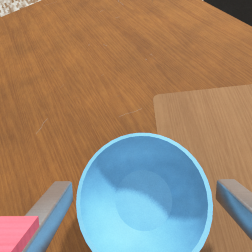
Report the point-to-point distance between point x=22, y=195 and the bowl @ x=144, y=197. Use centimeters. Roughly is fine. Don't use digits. twelve centimetres
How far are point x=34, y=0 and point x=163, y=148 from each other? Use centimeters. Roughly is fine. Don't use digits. two hundred forty-seven centimetres
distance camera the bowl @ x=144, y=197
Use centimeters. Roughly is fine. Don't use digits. fifteen centimetres
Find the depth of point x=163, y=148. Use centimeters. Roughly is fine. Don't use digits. fifteen centimetres
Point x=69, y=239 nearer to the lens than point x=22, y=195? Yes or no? yes
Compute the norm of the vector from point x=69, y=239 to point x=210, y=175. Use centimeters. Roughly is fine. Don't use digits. fourteen centimetres
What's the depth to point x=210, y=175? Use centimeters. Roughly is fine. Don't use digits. sixteen centimetres
